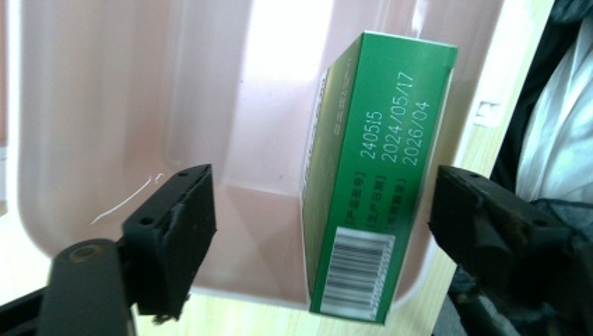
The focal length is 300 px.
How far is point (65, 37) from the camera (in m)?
0.124
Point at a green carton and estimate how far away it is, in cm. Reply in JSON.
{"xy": [371, 189], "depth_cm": 10.0}
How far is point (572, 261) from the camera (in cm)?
6.1
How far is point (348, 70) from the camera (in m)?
0.089
